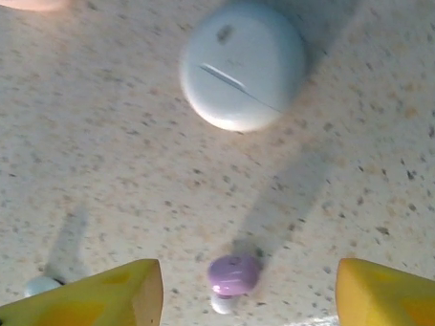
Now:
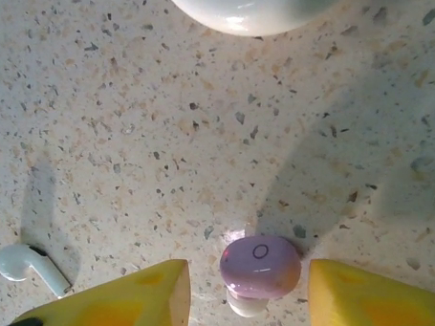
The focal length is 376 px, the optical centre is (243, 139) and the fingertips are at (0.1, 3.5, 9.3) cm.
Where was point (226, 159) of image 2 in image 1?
[214, 205]
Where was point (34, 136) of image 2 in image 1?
[77, 190]
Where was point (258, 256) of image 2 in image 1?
[233, 263]
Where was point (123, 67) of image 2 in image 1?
[153, 145]
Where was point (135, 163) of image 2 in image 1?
[151, 209]
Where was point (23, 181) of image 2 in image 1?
[58, 225]
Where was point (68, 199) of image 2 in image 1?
[94, 238]
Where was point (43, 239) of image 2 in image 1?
[64, 273]
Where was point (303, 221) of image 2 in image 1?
[261, 245]
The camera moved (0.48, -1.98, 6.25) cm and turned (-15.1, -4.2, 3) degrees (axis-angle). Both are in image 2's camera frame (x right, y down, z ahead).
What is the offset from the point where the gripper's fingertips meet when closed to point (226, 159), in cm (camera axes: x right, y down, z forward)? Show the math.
In image 1: (214, 205)
Lens distortion: small
With the camera's turn undone = (214, 205) rotated by (15.1, 4.2, -3) degrees = (243, 106)
Shift in y = 106 - 159 = -53 px
Pixels from centre = 106 - 139 = -33 px
Depth = (focal length × move down - pixels from centre × move ahead) / shift = (376 × (-1.98) - (-33) × 6.25) / (-53) = (-744.48 - (-206.25)) / (-53) = -538.23 / (-53) = 10.2 cm
Right of the camera = (x - centre x) × depth / focal length = (226 - 243) × 10.2 / 376 = -0.5 cm
Down from the camera = (y - centre y) × depth / focal length = (159 - 139) × 10.2 / 376 = 0.5 cm
Offset = (right, down, depth) - fingertips = (-0.5, 0.5, 10.2) - (0.1, 3.5, 9.3) = (-0.6, -3.0, 0.9) cm
Between the fingers? no
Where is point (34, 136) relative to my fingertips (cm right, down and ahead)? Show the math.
In image 1: (77, 190)
Lens distortion: small
With the camera's turn undone = (77, 190) rotated by (15.1, 4.2, -3) degrees = (110, 98)
Shift in x = 110 - 34 = 76 px
Pixels from centre = 110 - 243 = -133 px
Depth = (focal length × move right - pixels from centre × move ahead) / shift = (376 × 0.48 - (-133) × 6.25) / 76 = (180.48 - (-831.25)) / 76 = 1011.73 / 76 = 13.3 cm
Right of the camera = (x - centre x) × depth / focal length = (34 - 243) × 13.3 / 376 = -7.4 cm
Down from the camera = (y - centre y) × depth / focal length = (136 - 139) × 13.3 / 376 = -0.1 cm
Offset = (right, down, depth) - fingertips = (-7.4, -0.1, 13.3) - (0.1, 3.5, 9.3) = (-7.5, -3.6, 4.0) cm
Between the fingers? no
